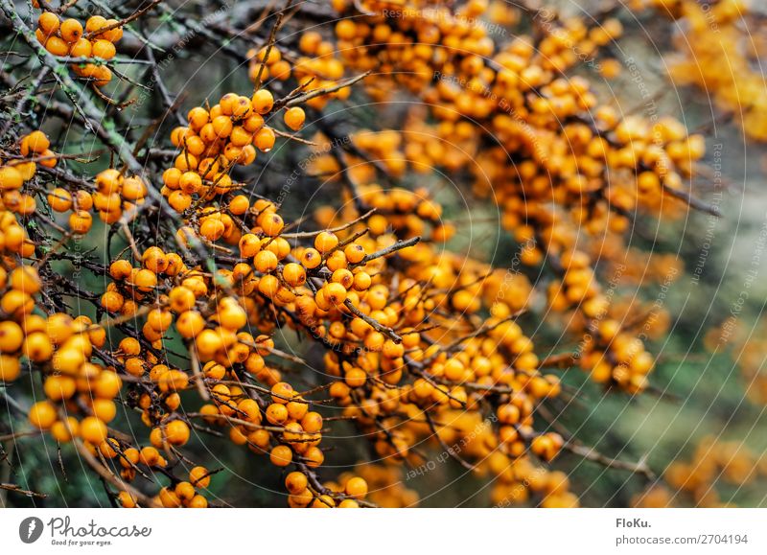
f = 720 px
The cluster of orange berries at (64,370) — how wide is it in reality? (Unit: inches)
Best guess: 1 inch.
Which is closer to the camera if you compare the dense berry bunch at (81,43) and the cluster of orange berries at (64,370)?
Going with the cluster of orange berries.
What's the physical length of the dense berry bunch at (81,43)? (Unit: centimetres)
around 3 centimetres
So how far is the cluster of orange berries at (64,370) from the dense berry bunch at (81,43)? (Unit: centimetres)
It comes to 11 centimetres.
